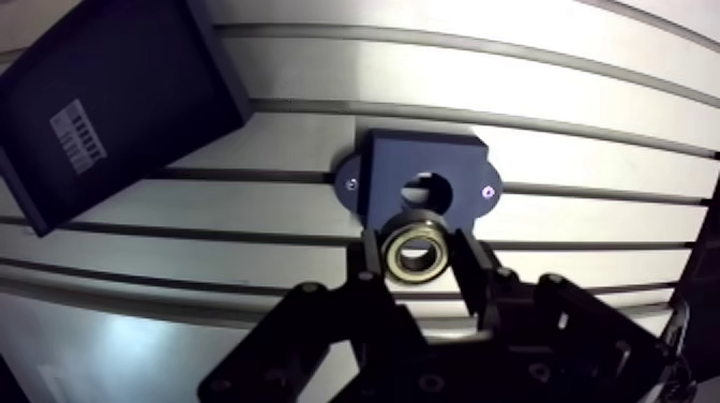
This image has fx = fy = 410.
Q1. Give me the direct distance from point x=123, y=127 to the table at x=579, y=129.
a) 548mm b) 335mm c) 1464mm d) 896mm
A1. b

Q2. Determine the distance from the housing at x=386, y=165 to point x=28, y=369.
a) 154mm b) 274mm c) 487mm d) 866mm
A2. c

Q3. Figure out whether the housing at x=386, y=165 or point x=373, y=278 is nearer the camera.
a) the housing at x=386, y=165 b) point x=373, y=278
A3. b

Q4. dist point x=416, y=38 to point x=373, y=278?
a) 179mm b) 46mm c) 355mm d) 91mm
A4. a

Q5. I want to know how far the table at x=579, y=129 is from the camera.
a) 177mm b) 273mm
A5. b

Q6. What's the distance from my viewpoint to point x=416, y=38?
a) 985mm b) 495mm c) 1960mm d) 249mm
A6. d

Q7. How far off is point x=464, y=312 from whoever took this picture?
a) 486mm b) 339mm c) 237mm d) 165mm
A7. b

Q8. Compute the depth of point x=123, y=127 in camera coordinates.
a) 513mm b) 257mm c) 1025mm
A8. b

